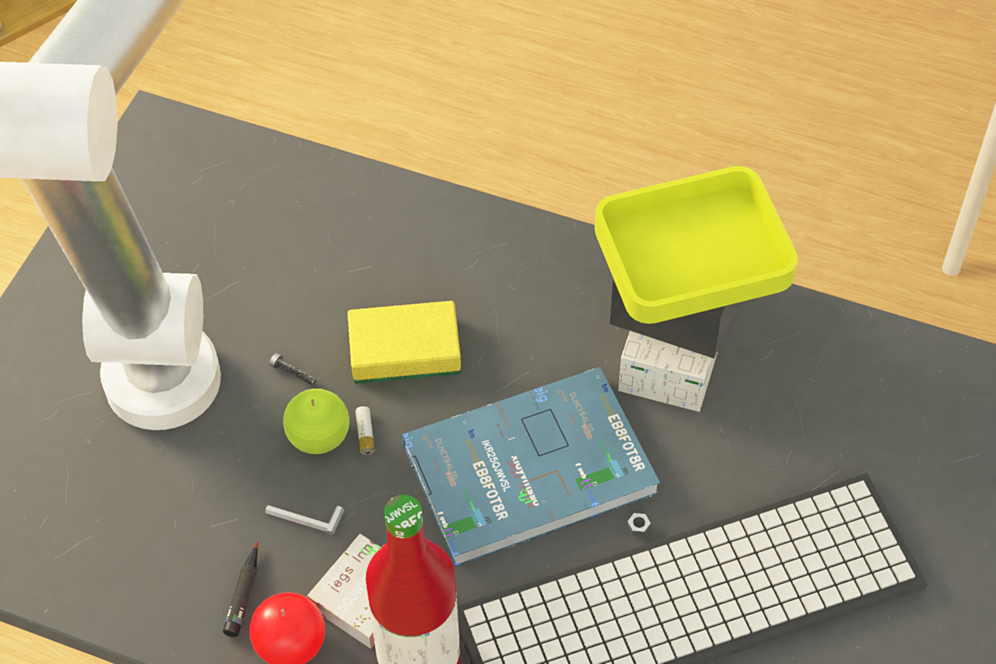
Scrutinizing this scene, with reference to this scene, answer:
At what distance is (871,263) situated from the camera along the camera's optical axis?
2.872m

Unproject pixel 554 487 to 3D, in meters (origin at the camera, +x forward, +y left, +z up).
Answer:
(1.758, -0.055, -0.153)

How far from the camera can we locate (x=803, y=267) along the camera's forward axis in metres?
2.869

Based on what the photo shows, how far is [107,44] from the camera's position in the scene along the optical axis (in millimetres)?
1422

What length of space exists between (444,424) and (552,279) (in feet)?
0.744

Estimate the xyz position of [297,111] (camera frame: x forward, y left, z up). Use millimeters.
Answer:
(3066, 342, 377)

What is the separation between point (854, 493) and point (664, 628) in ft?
0.788

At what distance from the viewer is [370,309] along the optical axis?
186.8cm

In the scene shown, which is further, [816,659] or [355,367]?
[355,367]

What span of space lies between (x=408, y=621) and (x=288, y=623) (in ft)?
0.567

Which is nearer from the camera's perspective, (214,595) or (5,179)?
(214,595)

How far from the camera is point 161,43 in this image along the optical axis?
3.160 meters

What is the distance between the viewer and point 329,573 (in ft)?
5.589

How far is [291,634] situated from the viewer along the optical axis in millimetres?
1631

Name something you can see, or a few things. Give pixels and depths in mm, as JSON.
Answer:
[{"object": "battery", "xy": [365, 431], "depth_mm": 1806}, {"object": "marker", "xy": [241, 595], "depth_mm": 1703}]

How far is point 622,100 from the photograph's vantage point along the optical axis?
307.3cm

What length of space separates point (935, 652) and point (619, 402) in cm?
39.8
